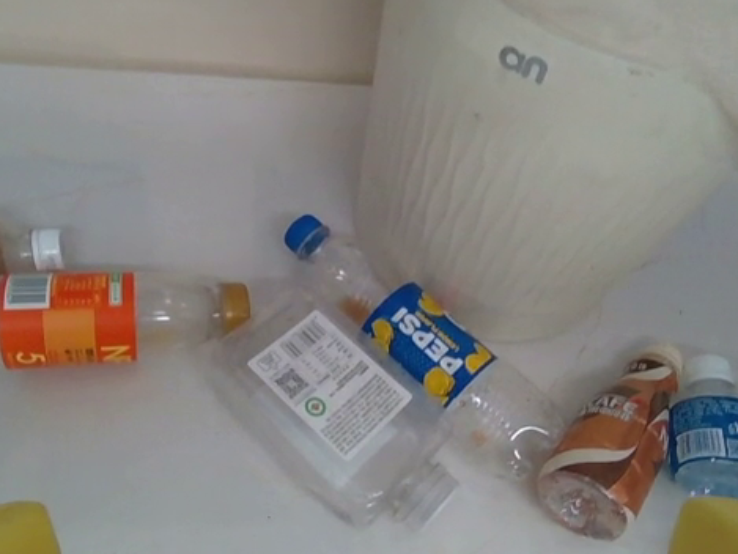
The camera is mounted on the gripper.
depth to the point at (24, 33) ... 54.5 cm
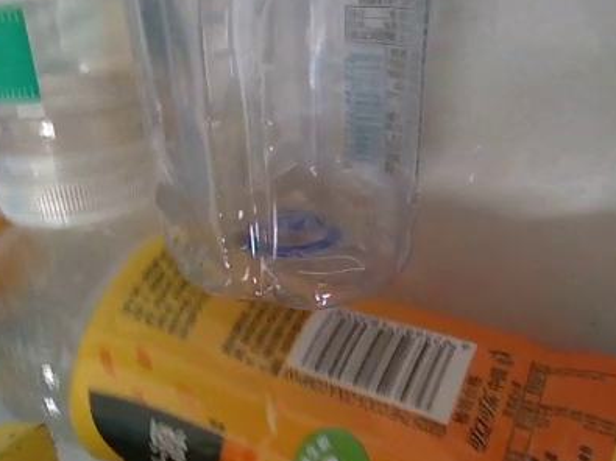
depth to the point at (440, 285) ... 15.1 cm
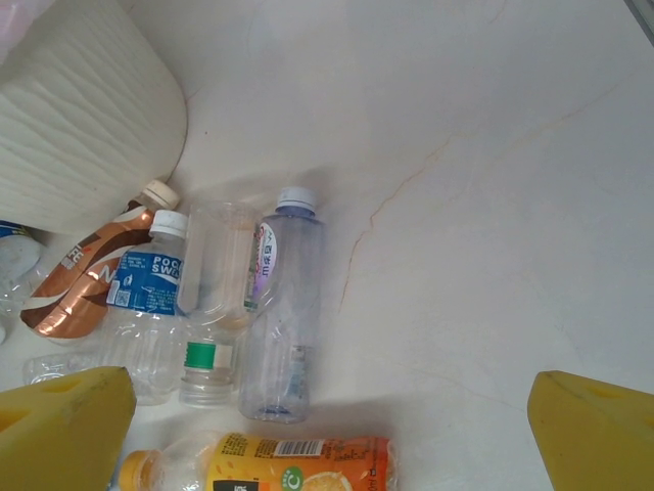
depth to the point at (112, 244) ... 35.2 cm
